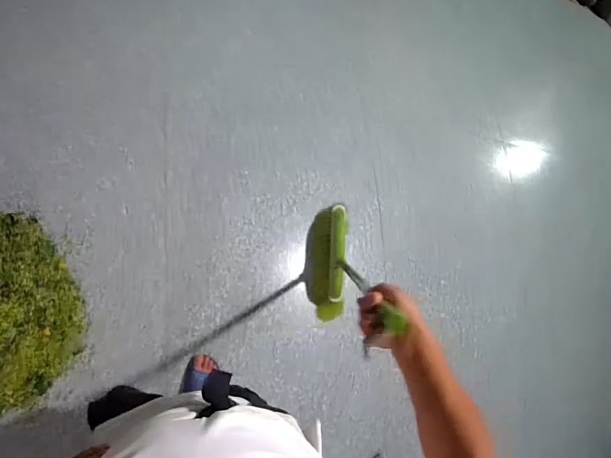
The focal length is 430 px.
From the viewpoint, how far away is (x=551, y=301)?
6.591 ft

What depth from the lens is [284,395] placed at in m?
1.395

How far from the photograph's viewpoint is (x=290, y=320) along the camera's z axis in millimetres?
1478

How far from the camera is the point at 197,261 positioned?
1.423 meters

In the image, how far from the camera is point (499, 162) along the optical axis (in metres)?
2.065

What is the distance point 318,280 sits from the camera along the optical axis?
148.9 centimetres

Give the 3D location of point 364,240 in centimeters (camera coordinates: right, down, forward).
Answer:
(22.5, 4.0, 161.9)

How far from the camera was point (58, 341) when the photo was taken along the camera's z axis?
3.917ft

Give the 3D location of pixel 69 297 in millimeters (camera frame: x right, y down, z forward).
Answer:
(-769, 225, 1240)

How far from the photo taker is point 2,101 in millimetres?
1328

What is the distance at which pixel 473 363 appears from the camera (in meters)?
1.746

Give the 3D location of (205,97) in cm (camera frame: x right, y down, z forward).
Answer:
(-35.6, -50.2, 154.4)
